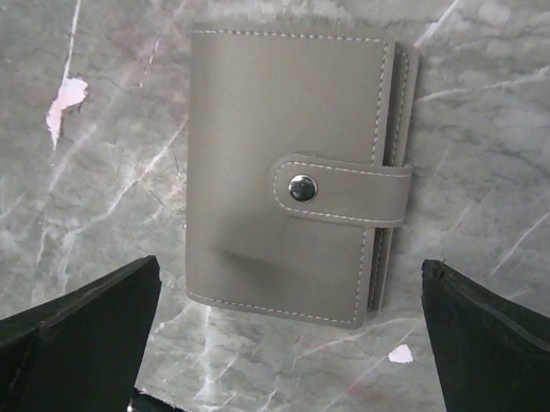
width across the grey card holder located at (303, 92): 8cm
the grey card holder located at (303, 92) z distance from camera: 15cm
